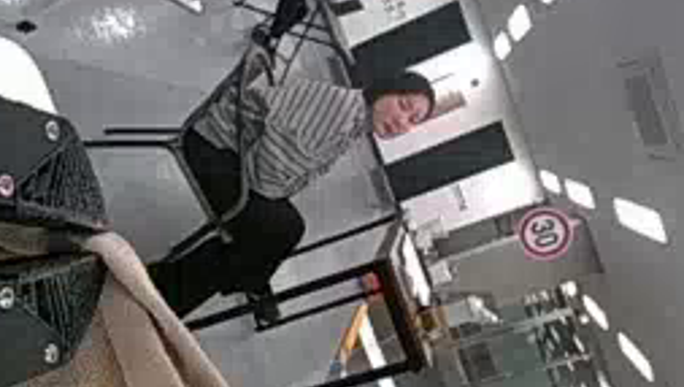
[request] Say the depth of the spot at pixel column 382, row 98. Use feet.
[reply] roughly 6.4 ft
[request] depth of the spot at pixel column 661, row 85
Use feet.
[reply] roughly 14.1 ft
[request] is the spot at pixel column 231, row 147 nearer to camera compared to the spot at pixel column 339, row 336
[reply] yes
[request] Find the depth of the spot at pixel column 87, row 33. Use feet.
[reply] roughly 8.7 ft
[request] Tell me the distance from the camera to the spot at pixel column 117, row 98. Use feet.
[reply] roughly 8.8 ft
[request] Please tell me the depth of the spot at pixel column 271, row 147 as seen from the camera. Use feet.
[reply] roughly 6.0 ft
